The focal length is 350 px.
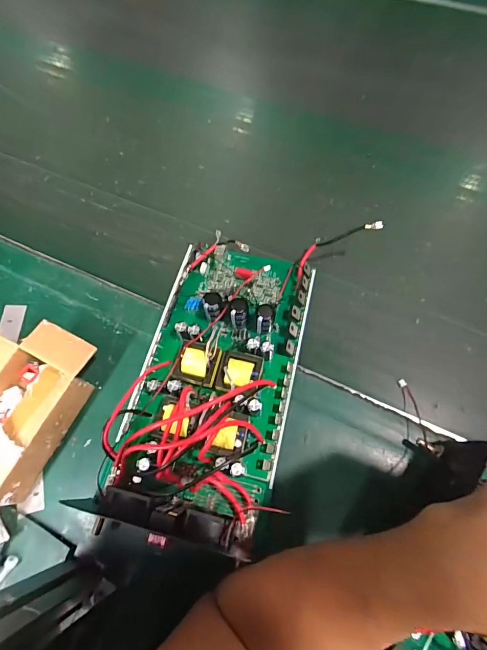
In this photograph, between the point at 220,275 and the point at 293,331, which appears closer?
the point at 293,331

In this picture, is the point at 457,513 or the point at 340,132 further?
the point at 340,132

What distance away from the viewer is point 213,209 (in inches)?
21.05

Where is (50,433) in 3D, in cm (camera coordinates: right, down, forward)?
(-21.1, 11.8, 38.5)

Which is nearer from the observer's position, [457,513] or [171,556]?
[457,513]

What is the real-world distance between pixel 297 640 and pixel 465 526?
0.462 ft

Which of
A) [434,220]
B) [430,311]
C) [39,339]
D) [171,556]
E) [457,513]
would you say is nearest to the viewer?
[457,513]

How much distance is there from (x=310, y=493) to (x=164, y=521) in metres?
0.161

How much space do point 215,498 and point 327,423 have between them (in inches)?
5.86

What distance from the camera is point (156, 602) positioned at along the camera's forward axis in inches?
13.83

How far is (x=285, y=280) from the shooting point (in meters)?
0.473

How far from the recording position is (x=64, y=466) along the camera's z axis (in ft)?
1.331

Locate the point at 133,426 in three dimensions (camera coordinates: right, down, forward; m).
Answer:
(-0.128, 0.117, 0.408)

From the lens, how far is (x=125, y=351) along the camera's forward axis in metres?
0.450

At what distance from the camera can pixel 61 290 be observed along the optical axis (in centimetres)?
48.5

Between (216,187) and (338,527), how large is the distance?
490 mm

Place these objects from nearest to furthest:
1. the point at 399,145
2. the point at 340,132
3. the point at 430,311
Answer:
the point at 430,311 < the point at 399,145 < the point at 340,132

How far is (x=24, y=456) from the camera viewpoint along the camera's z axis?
36.4 cm

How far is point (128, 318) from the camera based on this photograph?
1.532 feet

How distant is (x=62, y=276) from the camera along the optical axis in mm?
491

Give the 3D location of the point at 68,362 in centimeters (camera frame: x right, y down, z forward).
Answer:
(-19.5, 4.1, 39.3)

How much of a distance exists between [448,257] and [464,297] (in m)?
0.060

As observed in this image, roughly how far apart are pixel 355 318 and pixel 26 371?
1.343 ft
